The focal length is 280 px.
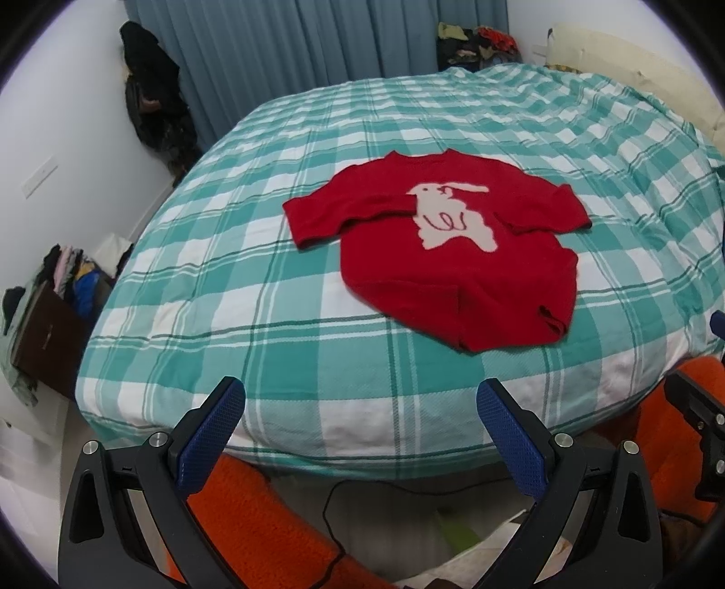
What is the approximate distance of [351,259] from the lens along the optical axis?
0.362 metres

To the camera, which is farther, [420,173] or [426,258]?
[420,173]

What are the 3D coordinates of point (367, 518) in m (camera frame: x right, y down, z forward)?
(0.019, 0.529, 0.525)

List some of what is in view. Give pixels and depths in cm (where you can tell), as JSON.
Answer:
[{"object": "red sweater", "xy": [453, 254], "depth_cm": 33.8}, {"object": "blue curtain", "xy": [295, 59]}, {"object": "pale rabbit motif", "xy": [453, 218], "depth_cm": 38.8}, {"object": "bed", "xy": [317, 363], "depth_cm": 28.3}]

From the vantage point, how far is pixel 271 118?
96.2 cm

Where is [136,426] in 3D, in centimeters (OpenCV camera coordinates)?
(-32.9, 18.6, 28.2)

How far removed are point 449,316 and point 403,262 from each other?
0.311 ft

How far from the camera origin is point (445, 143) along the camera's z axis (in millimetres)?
566

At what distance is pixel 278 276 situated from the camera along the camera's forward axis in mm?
377

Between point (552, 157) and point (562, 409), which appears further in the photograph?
point (552, 157)

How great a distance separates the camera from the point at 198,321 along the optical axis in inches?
14.16

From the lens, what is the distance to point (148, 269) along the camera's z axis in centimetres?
47.8

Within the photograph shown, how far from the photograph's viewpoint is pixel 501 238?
349 millimetres

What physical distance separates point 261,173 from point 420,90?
2.769ft

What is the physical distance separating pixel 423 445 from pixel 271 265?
314 millimetres

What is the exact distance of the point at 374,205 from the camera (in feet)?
1.407

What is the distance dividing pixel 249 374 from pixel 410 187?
0.388 m

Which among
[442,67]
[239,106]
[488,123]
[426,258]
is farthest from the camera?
[239,106]
